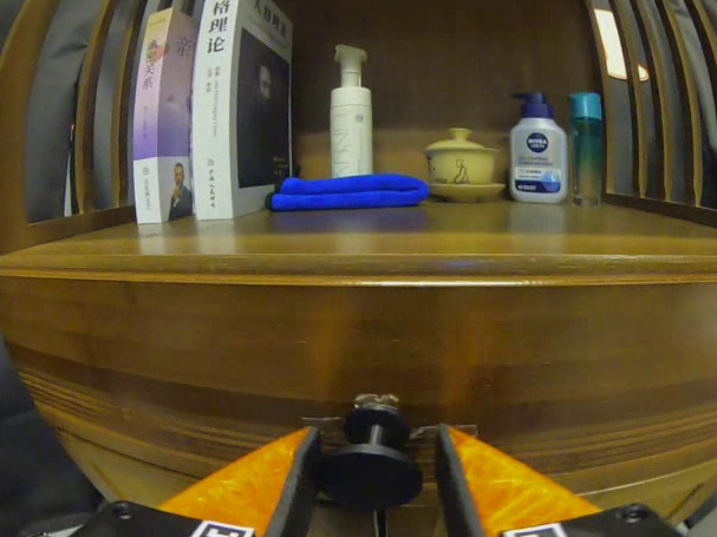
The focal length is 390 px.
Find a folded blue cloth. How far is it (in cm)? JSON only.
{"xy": [347, 191], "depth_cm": 31.8}
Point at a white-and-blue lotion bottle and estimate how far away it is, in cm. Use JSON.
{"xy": [538, 151], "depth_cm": 35.3}
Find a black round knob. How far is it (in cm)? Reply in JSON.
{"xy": [369, 475], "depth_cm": 11.4}
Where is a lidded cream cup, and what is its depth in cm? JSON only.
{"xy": [462, 162], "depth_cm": 34.3}
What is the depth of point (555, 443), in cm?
15.0
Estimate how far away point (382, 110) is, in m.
0.440
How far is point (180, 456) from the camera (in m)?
0.169
